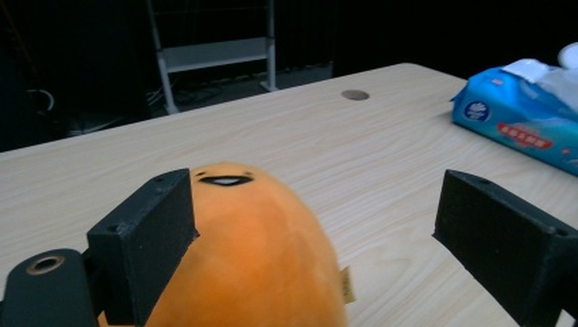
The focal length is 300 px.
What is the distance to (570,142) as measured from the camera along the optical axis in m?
0.328

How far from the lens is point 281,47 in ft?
7.799

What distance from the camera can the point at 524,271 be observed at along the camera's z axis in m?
0.067

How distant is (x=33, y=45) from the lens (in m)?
1.396

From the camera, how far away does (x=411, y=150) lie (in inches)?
14.86

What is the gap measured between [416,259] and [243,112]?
0.322 meters

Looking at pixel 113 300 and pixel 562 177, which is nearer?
pixel 113 300

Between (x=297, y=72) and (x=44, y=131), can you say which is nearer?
(x=44, y=131)

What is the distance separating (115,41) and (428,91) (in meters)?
1.456

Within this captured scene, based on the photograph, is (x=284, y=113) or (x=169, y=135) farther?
(x=284, y=113)

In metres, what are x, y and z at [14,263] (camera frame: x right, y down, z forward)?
(-0.220, 0.080, 0.236)

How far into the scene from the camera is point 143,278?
0.216 ft

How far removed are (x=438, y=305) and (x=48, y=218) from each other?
343 millimetres

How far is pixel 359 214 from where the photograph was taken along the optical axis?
0.938ft

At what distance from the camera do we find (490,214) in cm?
7.6

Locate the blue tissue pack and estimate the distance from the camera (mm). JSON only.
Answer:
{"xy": [525, 123], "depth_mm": 358}

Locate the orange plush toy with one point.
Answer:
(251,251)

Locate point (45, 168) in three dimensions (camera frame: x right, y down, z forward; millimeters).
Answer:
(-280, 5, 338)

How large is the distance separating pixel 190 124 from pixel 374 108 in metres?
0.287
